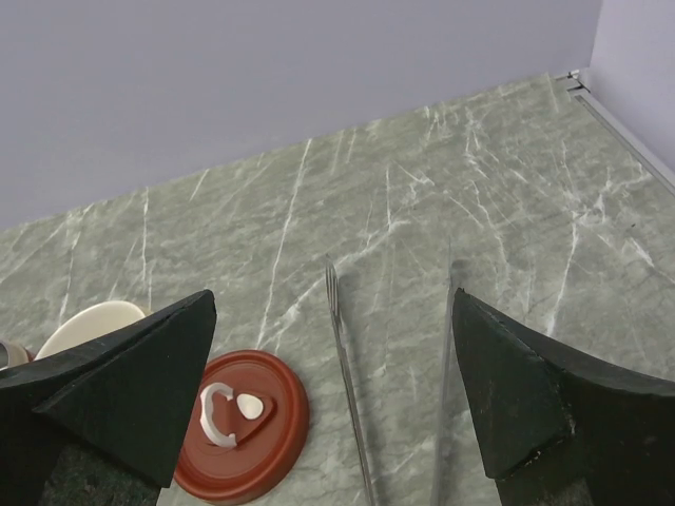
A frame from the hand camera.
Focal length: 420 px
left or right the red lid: Left
